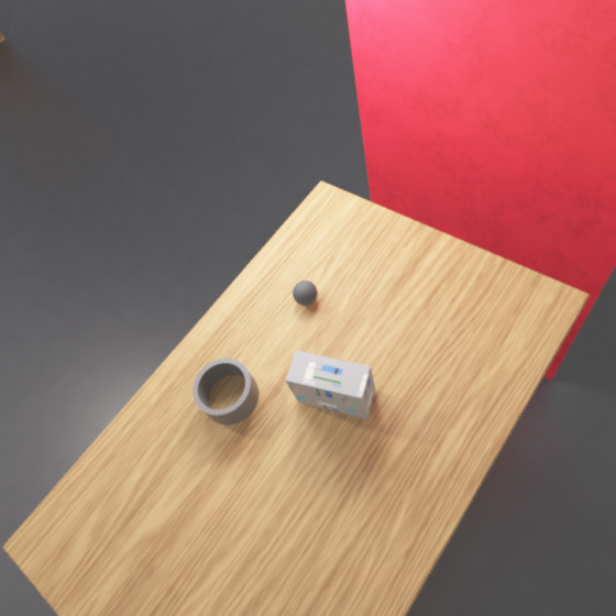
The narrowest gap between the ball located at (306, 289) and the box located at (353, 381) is 11.7 cm.
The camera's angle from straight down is 32°.
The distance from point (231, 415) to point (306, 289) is 23.5 cm.
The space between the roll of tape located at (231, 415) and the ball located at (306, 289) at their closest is 14.1 cm.
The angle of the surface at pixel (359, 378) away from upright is 90°.
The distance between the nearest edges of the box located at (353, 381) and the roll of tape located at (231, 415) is 6.4 cm.
